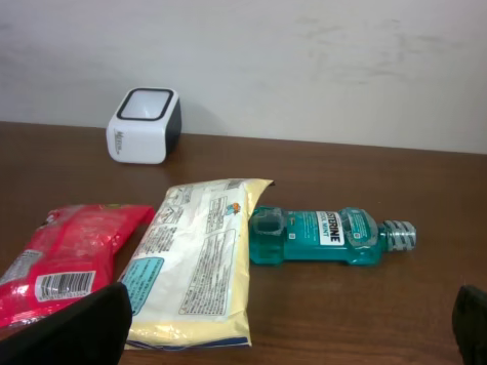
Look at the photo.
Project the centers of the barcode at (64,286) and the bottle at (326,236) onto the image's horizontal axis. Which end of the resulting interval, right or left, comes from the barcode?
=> left
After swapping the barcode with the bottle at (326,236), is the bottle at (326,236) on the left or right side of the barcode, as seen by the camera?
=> left
